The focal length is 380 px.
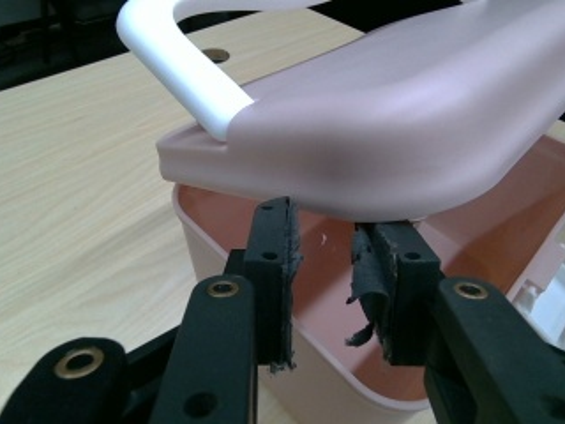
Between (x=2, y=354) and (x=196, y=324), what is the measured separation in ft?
0.916

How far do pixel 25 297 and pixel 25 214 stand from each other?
9.0 cm

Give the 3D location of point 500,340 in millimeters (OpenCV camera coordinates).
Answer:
(33, 20, 57)

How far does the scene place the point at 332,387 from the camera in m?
0.157

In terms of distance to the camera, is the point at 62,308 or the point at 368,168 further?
the point at 62,308

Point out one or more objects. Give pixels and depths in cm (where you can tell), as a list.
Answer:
- box wall (214,242)
- white latch (558,295): 18.5 cm

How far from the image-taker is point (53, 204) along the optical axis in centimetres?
35.6

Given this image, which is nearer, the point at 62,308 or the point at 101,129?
the point at 62,308

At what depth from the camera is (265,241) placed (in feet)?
0.271

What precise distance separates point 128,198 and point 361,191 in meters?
0.320

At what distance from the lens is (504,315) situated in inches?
2.46

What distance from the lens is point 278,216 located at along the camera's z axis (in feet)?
0.307

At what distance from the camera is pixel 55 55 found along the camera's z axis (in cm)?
173.9

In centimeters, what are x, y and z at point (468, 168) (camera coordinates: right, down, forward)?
(4.2, -1.0, 8.6)

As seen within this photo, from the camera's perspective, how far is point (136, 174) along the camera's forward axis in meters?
0.387

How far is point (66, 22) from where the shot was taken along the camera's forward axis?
3.724 feet

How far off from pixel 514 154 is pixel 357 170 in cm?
5.0
